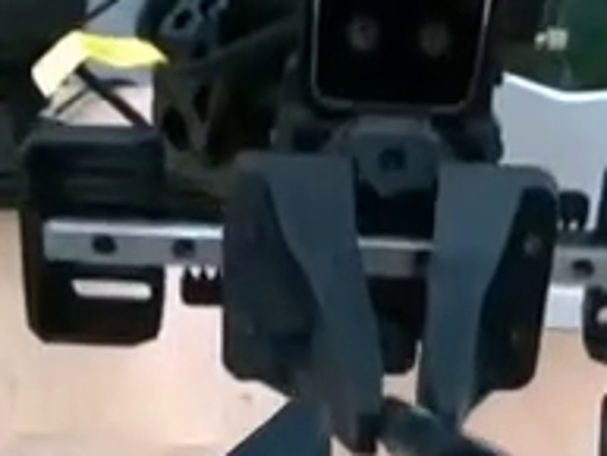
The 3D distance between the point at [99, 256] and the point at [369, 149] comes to 2.8 inches.
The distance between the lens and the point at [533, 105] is 17.9 inches.
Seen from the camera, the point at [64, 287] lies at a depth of 10.2 inches.
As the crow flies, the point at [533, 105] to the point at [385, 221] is 9.0 inches.
